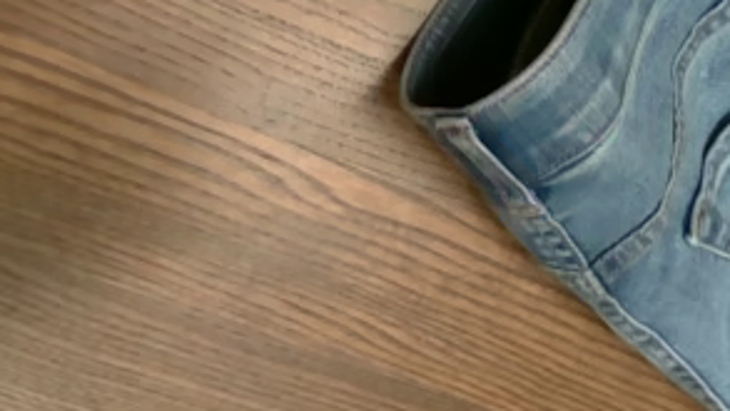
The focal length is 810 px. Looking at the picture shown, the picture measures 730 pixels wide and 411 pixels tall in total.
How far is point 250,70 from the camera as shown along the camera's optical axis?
0.287m

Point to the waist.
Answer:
(549, 33)

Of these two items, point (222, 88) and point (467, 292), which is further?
point (467, 292)

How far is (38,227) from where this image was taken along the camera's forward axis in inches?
10.87

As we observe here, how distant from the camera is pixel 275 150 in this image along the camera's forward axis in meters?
0.296

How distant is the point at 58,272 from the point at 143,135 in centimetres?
5.8

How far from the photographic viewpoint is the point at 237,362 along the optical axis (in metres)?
0.307

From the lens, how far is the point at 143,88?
10.94 inches

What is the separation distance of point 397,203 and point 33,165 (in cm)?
13.4

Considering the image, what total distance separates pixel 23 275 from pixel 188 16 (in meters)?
0.108

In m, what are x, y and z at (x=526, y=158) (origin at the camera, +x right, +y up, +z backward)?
(0.053, 0.015, -0.274)

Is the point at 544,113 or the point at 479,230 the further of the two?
the point at 479,230

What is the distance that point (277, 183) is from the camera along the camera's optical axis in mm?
298

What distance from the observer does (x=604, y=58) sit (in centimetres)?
29.8

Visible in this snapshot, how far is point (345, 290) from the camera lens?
314 mm

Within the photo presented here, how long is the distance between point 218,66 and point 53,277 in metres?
0.096

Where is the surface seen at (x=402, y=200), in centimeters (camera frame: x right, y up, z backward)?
(1.4, 0.2, -31.3)

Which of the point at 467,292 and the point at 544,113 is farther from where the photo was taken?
the point at 467,292
